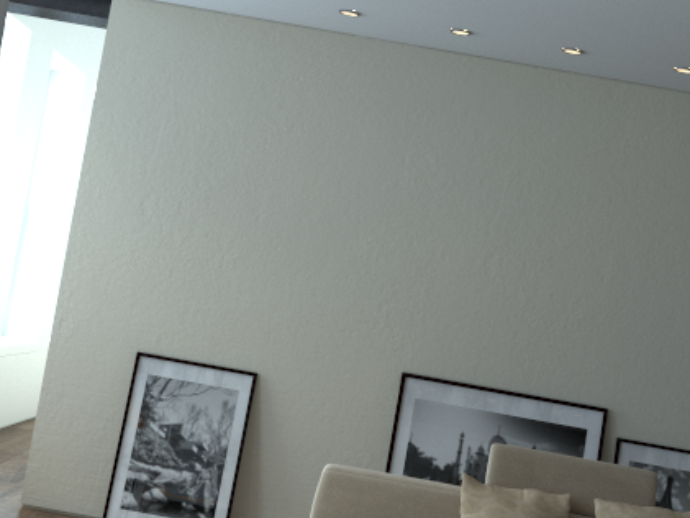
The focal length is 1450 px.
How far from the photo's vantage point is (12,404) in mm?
11862

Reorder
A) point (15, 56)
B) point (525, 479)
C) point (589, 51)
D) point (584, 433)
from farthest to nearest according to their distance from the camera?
point (15, 56) > point (584, 433) > point (589, 51) > point (525, 479)

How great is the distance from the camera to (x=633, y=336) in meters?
8.27

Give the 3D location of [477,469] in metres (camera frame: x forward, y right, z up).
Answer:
(8.17, 0.75, -1.18)

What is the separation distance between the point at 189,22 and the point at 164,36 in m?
0.17

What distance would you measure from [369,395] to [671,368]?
1720 millimetres

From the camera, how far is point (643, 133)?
8.31 metres

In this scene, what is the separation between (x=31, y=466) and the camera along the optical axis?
832cm

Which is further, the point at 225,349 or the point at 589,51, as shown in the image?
the point at 225,349

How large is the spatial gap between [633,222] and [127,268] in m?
2.91

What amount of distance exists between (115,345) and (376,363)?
1.50m

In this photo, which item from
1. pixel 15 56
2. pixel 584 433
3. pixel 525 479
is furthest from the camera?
pixel 15 56

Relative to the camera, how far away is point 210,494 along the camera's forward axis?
26.8ft

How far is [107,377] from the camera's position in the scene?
8.32 metres

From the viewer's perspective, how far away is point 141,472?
26.8 ft

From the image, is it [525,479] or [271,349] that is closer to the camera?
[525,479]

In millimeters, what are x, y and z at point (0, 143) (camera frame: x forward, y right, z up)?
(10459, -2481, 833)

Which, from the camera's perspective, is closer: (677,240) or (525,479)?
(525,479)

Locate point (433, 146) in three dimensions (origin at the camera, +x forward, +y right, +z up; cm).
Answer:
(833, 51, 64)

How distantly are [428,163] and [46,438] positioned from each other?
2697 mm

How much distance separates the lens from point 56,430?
832 cm

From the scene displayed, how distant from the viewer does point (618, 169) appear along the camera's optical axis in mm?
8308

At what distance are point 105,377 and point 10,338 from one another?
4208mm
